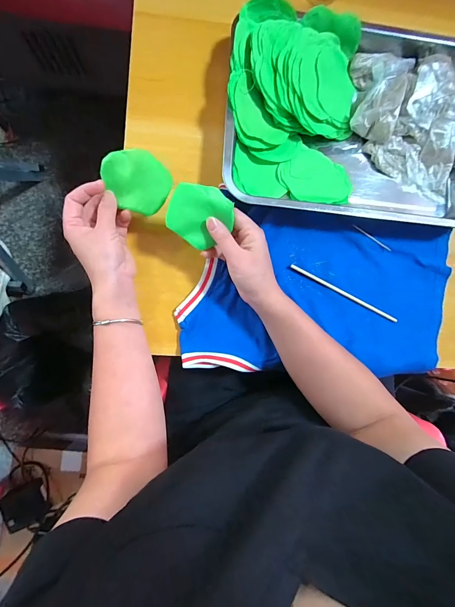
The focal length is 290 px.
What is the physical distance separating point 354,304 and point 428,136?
26.9cm

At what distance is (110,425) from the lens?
318 millimetres

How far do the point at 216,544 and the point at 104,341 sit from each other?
0.217 m

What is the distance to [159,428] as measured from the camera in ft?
1.149

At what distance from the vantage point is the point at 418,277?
16.68 inches

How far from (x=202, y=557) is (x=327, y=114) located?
1.655 feet

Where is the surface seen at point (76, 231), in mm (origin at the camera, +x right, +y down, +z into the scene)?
(-168, -80, 319)

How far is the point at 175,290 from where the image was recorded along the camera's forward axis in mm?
383

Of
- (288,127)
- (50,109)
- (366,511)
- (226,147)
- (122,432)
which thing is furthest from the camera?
(50,109)

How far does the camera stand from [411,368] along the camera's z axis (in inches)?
16.77

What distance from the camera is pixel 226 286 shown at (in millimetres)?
379

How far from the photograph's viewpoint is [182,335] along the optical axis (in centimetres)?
37.3

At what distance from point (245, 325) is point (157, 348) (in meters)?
0.120

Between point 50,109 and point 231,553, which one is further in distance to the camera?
point 50,109

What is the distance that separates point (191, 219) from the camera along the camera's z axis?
0.320 m

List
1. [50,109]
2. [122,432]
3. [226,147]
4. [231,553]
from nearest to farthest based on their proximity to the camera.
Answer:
[231,553]
[122,432]
[226,147]
[50,109]

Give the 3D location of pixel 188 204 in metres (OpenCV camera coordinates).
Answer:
(-0.043, -0.109, 0.315)

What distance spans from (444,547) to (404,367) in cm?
26.9

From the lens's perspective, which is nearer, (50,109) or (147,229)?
(147,229)

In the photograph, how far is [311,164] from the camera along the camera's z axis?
40.0 centimetres

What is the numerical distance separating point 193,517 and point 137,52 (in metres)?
0.551

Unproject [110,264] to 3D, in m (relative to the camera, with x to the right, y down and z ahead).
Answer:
(-0.130, -0.043, 0.319)
